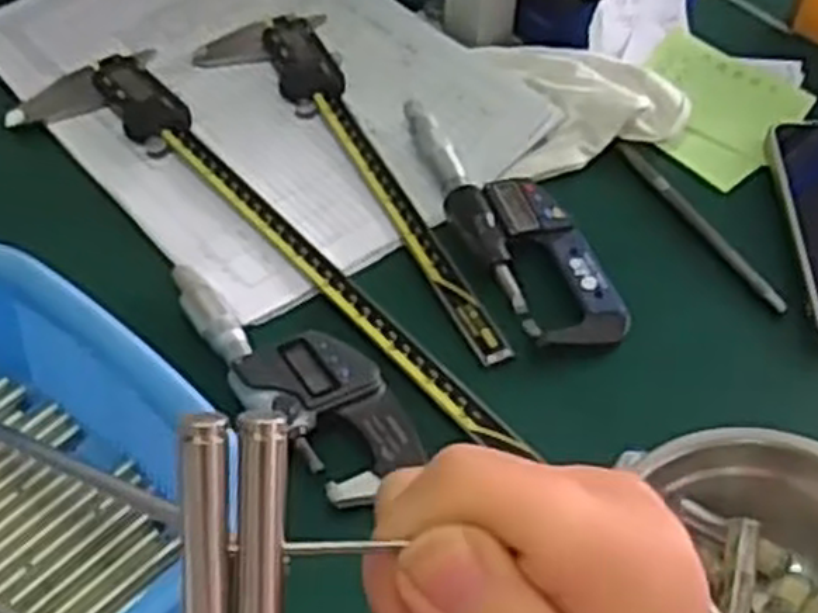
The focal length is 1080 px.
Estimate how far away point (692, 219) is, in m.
0.564
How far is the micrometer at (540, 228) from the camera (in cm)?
55.0
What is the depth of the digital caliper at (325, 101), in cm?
57.4
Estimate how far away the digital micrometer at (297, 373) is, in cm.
49.8
